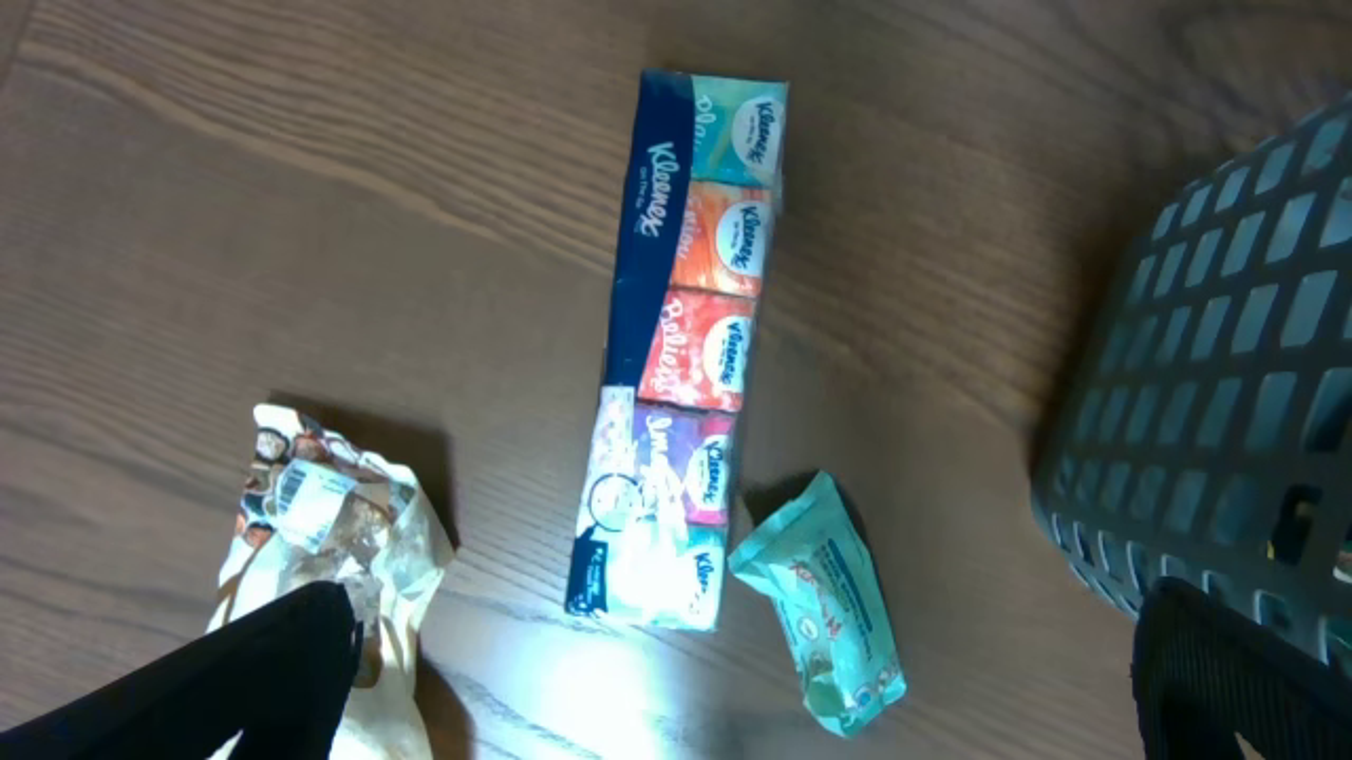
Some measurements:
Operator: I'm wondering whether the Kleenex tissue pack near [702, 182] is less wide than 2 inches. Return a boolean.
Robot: False
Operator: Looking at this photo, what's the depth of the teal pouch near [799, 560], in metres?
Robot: 0.332
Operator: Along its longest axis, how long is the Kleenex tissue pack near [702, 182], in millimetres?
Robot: 266
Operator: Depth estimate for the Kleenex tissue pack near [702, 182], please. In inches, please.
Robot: 12.9
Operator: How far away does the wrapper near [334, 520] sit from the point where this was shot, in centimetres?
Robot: 34.4
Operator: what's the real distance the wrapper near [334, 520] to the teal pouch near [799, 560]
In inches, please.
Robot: 9.2
